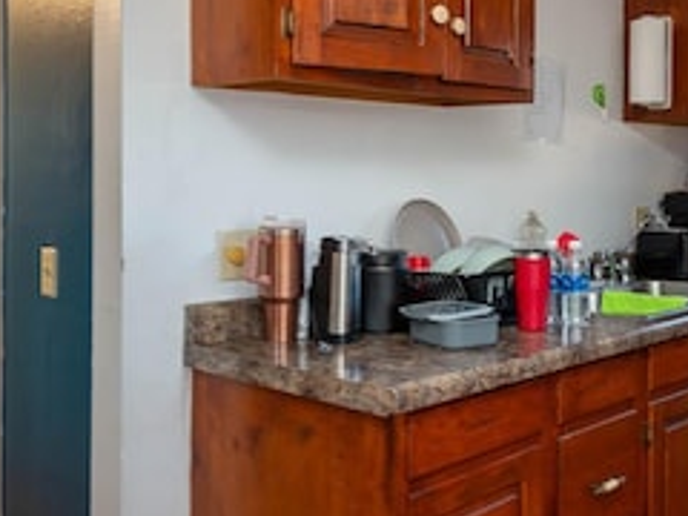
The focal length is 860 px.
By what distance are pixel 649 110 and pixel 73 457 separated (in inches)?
84.8

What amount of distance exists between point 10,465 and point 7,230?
0.62 meters

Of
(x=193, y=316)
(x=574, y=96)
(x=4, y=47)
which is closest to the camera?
(x=193, y=316)

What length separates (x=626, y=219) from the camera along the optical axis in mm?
3191

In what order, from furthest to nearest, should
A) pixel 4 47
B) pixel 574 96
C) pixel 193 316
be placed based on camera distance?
1. pixel 574 96
2. pixel 4 47
3. pixel 193 316

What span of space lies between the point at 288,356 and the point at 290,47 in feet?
2.08

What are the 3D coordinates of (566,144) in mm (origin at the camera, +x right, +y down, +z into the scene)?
(793, -405, 2956)

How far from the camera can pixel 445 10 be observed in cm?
199

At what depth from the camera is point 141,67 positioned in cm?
198

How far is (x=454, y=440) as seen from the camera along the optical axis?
164cm

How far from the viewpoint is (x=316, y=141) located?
2.29m

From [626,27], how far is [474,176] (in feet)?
3.24

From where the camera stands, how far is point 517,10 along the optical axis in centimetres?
220

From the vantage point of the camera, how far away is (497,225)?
9.00ft

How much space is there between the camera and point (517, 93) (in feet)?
7.31

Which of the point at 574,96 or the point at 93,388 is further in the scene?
the point at 574,96

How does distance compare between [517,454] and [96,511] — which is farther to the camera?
[96,511]

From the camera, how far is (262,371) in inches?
71.7

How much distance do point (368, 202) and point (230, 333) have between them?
1.81 ft

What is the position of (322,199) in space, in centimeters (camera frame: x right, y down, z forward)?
(-4, -16, 230)

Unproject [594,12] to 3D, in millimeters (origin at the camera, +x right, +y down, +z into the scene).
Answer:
(915, -901, 2992)

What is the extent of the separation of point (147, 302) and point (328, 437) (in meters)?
0.55

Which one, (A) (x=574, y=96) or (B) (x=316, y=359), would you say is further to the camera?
(A) (x=574, y=96)
